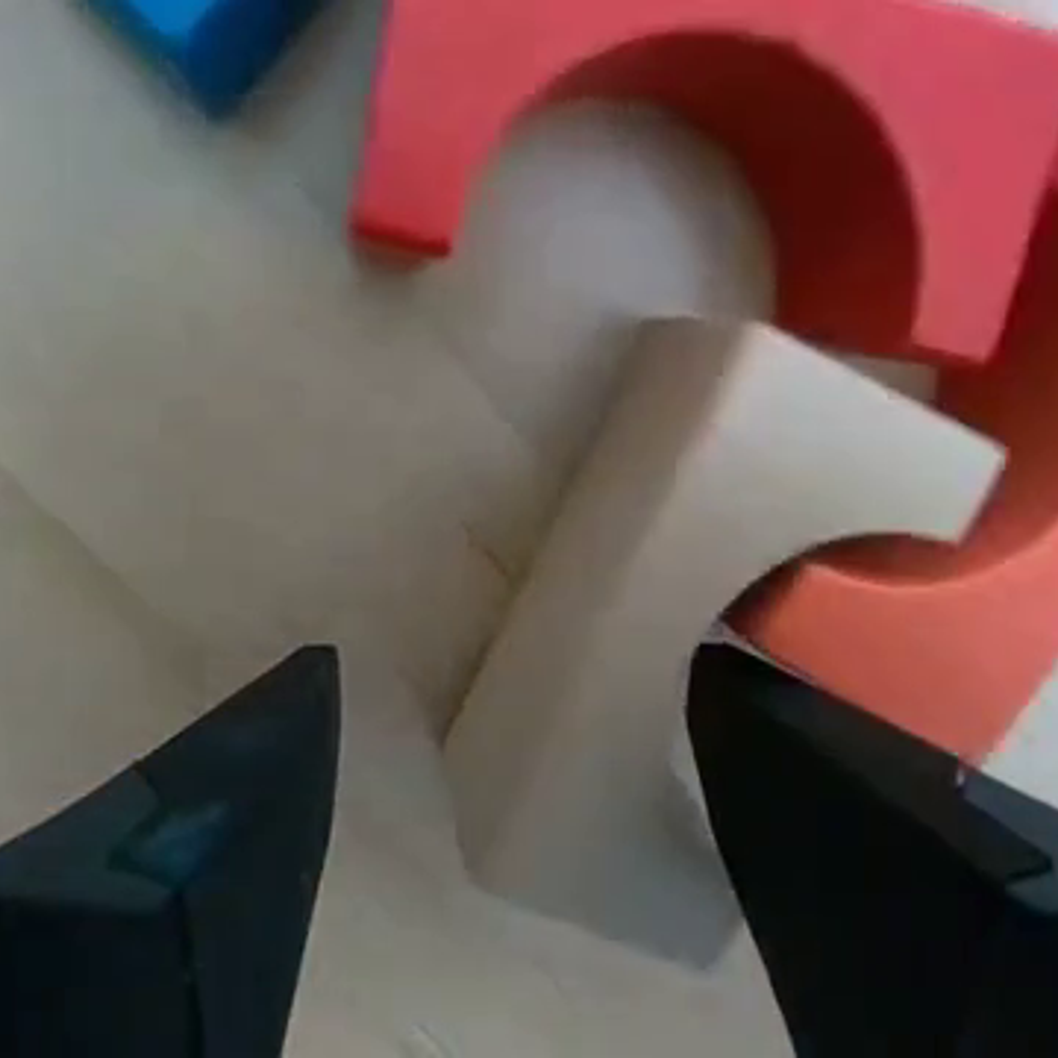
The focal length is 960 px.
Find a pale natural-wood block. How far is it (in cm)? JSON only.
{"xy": [680, 589], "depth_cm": 9.1}
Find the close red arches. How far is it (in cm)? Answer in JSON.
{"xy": [912, 265], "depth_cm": 8.7}
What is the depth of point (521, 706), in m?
0.103
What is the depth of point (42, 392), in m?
0.110
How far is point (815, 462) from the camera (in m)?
0.089
